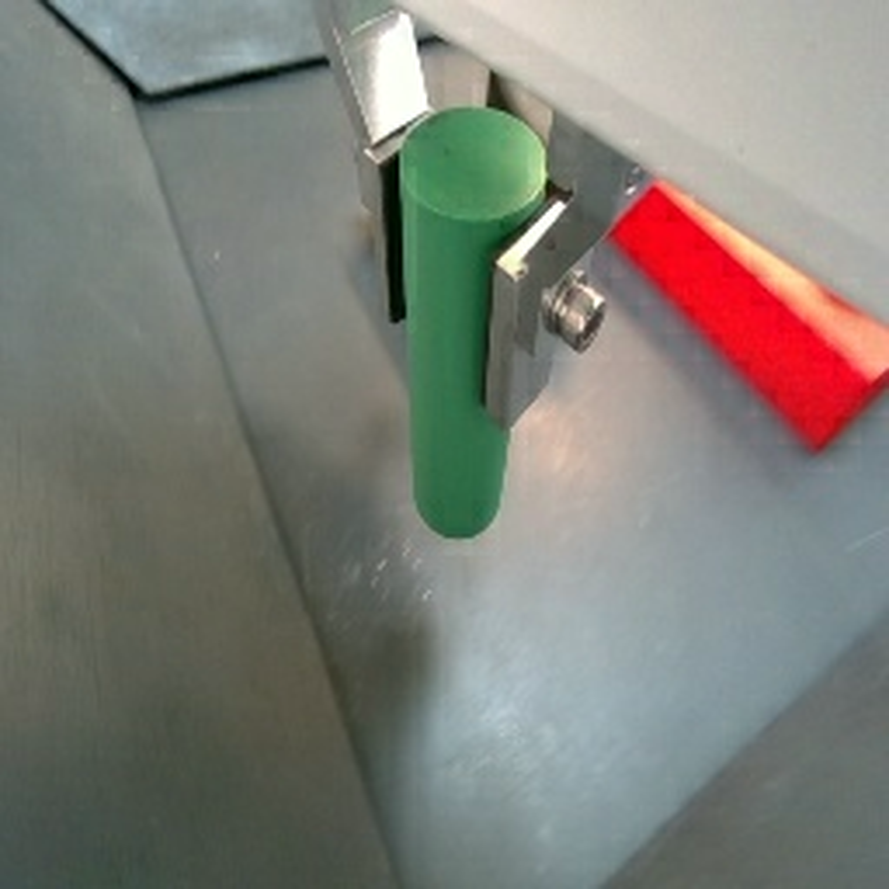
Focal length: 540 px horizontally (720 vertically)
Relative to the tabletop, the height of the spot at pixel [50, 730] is 3.3 inches.
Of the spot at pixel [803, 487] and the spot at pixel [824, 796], the spot at pixel [803, 487] is lower.
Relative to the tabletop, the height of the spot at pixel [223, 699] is 1.8 inches.
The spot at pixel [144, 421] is 1.9 inches above the tabletop.
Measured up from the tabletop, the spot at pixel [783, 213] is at 8.0 inches.
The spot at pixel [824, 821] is 1.4 inches above the tabletop.
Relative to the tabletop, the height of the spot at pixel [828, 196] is 8.1 inches.
